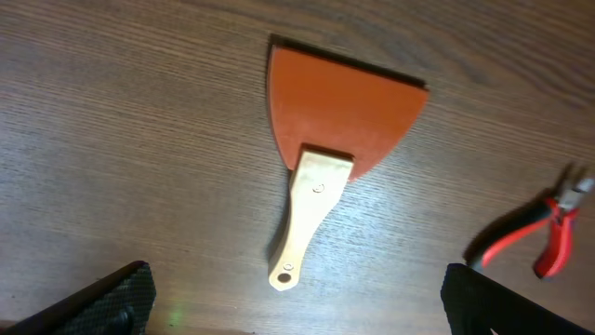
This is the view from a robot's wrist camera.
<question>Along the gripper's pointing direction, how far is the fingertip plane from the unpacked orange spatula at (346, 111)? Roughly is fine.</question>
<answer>Estimated 11cm.</answer>
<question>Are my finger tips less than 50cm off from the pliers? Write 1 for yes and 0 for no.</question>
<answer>1</answer>
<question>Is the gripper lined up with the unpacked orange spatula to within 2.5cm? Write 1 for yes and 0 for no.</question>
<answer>0</answer>
